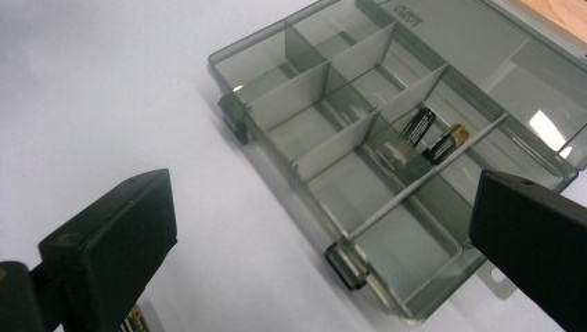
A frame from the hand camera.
the surface at 410,273 z-depth = 18.2 centimetres
the surface at 314,145 z-depth = 21.8 centimetres
the surface at 97,107 z-depth = 23.0 centimetres
the surface at 220,89 z-depth = 19.9 centimetres
the surface at 356,293 z-depth = 17.8 centimetres
